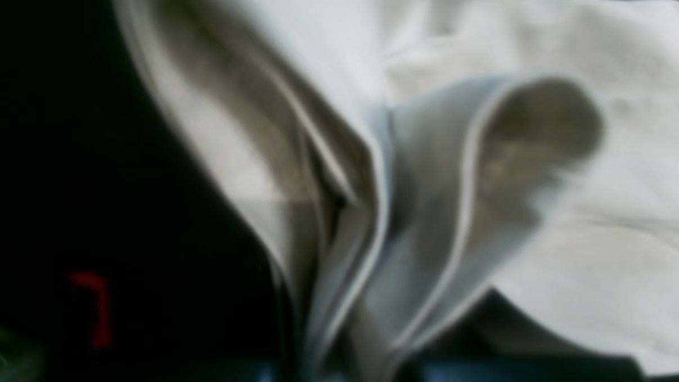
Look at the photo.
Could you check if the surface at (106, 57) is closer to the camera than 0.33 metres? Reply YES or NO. YES
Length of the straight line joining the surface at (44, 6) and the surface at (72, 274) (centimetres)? 19.3 centimetres
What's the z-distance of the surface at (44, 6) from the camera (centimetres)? 21.6 centimetres
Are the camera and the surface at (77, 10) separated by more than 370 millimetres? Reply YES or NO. NO
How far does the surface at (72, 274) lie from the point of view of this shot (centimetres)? 23.3 centimetres
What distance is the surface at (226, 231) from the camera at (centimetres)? 19.2 centimetres
